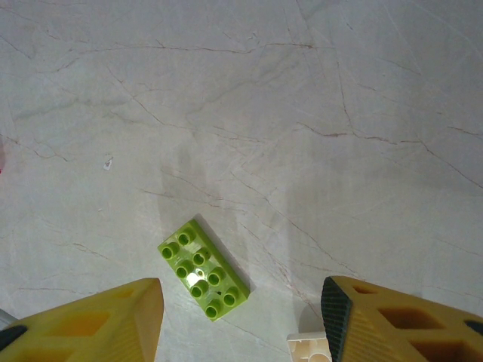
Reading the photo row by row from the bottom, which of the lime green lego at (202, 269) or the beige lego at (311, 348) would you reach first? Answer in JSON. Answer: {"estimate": "the beige lego"}
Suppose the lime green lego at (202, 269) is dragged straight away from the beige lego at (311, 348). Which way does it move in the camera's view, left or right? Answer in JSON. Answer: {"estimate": "left"}
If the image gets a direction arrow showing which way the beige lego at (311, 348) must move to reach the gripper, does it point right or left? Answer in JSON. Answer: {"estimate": "left"}
